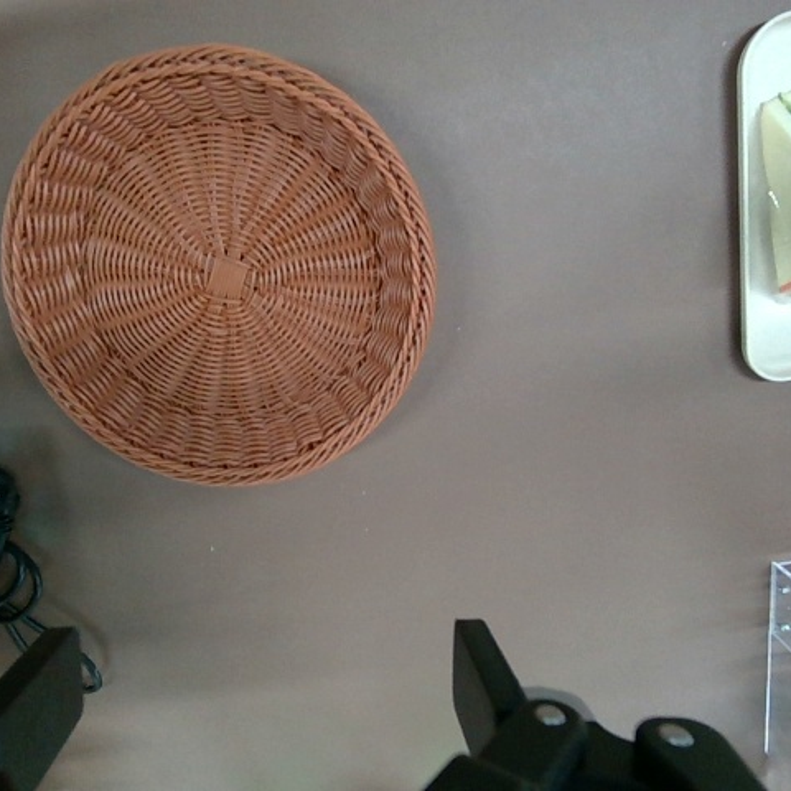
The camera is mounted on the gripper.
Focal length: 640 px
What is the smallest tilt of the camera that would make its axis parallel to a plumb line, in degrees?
17
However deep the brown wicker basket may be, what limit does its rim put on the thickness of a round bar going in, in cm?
28
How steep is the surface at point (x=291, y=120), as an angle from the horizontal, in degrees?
61
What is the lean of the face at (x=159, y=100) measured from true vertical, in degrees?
33
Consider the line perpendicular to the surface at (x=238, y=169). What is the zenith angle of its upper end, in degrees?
0
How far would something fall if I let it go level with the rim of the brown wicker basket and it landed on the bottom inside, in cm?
5
